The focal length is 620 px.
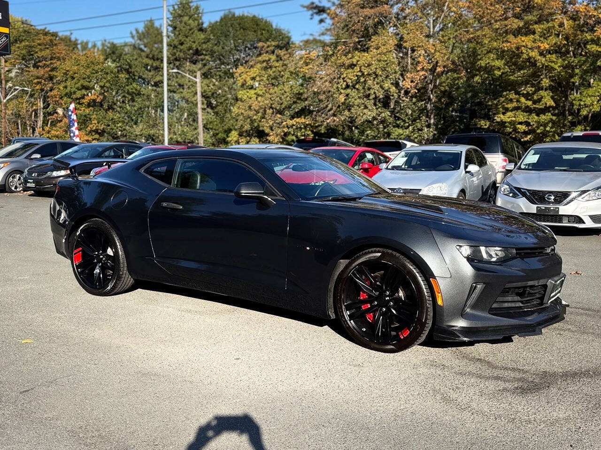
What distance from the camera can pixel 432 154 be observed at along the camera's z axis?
12.9 metres

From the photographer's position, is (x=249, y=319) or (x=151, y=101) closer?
(x=249, y=319)

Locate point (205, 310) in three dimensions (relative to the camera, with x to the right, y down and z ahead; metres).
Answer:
(-0.88, 0.79, 5.68)

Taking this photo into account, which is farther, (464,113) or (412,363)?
(464,113)

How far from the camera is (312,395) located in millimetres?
3789

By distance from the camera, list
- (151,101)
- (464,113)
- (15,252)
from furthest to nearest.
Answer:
(151,101) > (464,113) > (15,252)

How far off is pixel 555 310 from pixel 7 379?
3.92 meters

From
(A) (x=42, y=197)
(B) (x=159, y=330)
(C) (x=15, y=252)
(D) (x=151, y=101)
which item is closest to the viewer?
(B) (x=159, y=330)

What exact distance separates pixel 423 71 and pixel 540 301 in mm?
28177

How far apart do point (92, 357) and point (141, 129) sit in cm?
5339

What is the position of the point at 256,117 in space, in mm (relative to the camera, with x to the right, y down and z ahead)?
(-2807, -6816, 38938)

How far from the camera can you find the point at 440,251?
14.2ft

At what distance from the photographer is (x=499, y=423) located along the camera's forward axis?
11.3 ft

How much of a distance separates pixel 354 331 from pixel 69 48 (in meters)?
67.6

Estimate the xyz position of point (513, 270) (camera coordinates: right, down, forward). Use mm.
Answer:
(1514, 321, 4367)

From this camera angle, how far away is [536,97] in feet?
81.5

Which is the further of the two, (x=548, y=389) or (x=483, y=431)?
(x=548, y=389)

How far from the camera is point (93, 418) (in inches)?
135

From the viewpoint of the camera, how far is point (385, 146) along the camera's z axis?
846 inches

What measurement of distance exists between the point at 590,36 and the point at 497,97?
7621 millimetres

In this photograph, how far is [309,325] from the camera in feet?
17.3

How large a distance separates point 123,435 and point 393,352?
2083 millimetres

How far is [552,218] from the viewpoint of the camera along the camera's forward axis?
10.3 meters
